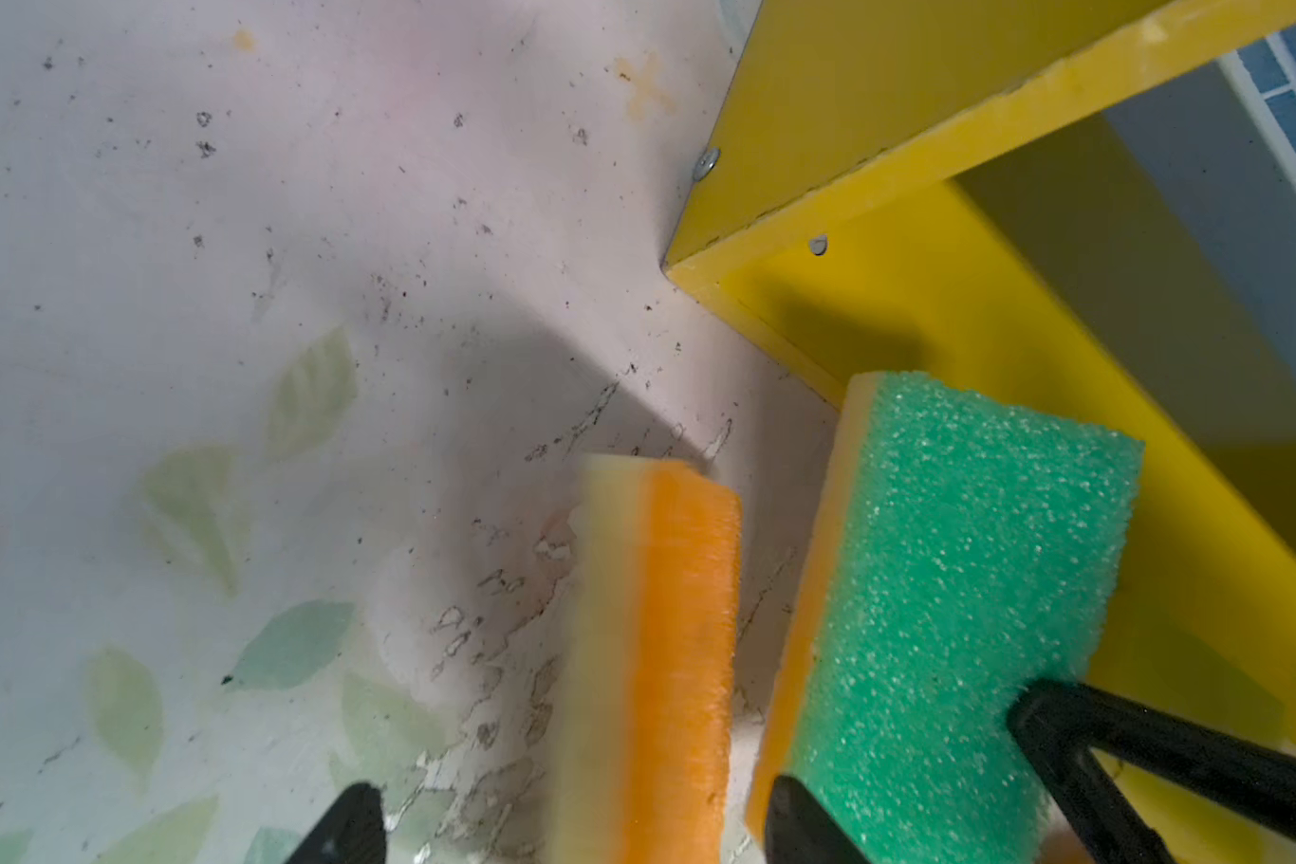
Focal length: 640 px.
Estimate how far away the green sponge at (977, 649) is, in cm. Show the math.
Physical size ≈ 6.1 cm
Opposite edges: (801, 605), (1083, 676)
Size in the image = sqrt((1083 - 801)^2 + (676 - 605)^2) = 291 px
Distance = focal length * physical size / size in the image = 640 * 6.1 / 291 = 13.4 cm
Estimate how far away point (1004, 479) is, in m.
0.138
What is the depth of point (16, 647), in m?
0.126
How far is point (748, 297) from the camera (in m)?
0.200
